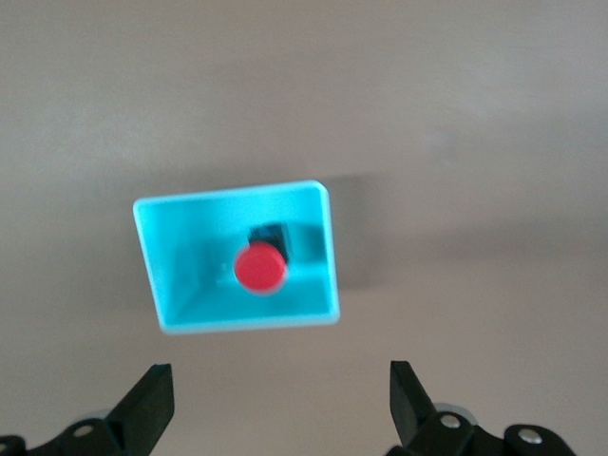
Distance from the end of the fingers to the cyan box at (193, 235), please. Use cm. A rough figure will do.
22 centimetres
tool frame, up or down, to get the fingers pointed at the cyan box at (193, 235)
up
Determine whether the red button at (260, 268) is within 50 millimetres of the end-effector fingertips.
no
